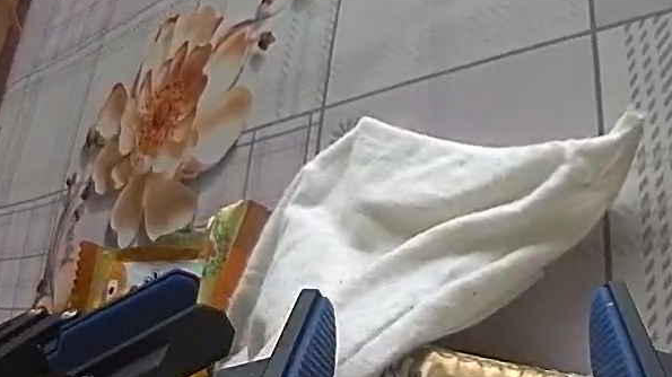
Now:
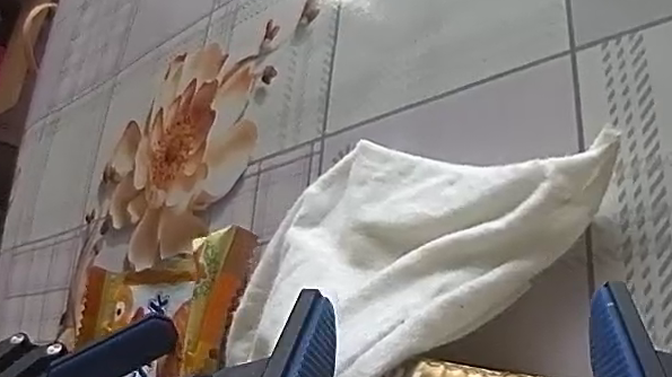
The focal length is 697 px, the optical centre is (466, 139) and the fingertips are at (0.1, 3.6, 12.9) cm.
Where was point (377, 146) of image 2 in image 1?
[381, 123]
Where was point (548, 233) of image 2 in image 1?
[565, 218]
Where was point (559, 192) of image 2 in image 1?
[579, 175]
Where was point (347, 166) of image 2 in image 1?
[348, 143]
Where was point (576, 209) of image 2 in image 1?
[595, 194]
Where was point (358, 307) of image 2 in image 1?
[363, 290]
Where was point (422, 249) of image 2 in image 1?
[431, 231]
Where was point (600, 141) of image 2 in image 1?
[622, 124]
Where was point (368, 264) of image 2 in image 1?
[372, 246]
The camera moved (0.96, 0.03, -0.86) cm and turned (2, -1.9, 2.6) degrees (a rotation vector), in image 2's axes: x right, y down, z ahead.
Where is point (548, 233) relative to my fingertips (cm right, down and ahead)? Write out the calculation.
Same point in image 1: (565, 218)
Lens distortion: small
Without the rotation = (565, 218) rotated by (-2, 1.9, -2.6) degrees = (593, 238)
Parallax in x = 593 - 548 = 45 px
Pixels from centre = 593 - 466 = 127 px
Depth = (focal length * move right - pixels from centre * move ahead) / parallax = (697 * 0.96 - 127 * (-0.86)) / 45 = (669.12 - (-109.22)) / 45 = 778.34 / 45 = 17.3 cm
Right of the camera = (x - centre x) * depth / focal length = (548 - 466) * 17.3 / 697 = 2.0 cm
Down from the camera = (y - centre y) * depth / focal length = (233 - 139) * 17.3 / 697 = 2.3 cm
From the fingertips = (right, down, depth) - fingertips = (2.0, 2.3, 17.3) - (0.1, 3.6, 12.9) = (1.9, -1.3, 4.4) cm
Would closing now pinch that exact spot? no
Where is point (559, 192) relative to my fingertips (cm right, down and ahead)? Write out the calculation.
Same point in image 1: (579, 175)
Lens distortion: small
Without the rotation = (579, 175) rotated by (-2, 1.9, -2.6) degrees = (605, 194)
Parallax in x = 605 - 559 = 46 px
Pixels from centre = 605 - 466 = 139 px
Depth = (focal length * move right - pixels from centre * move ahead) / parallax = (697 * 0.96 - 139 * (-0.86)) / 46 = (669.12 - (-119.54)) / 46 = 788.66 / 46 = 17.1 cm
Right of the camera = (x - centre x) * depth / focal length = (559 - 466) * 17.1 / 697 = 2.3 cm
Down from the camera = (y - centre y) * depth / focal length = (192 - 139) * 17.1 / 697 = 1.3 cm
From the fingertips = (right, down, depth) - fingertips = (2.3, 1.3, 17.1) - (0.1, 3.6, 12.9) = (2.2, -2.3, 4.2) cm
Would closing now pinch that exact spot? no
